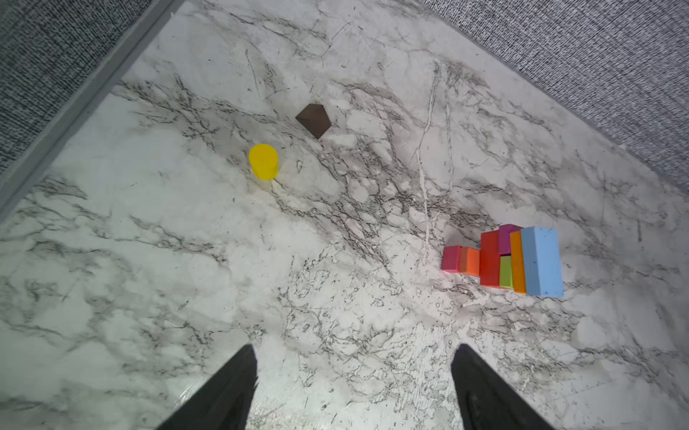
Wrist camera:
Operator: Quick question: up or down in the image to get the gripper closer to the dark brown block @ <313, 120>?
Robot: up
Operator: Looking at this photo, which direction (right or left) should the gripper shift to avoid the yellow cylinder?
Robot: right
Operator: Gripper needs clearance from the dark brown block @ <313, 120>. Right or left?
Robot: right
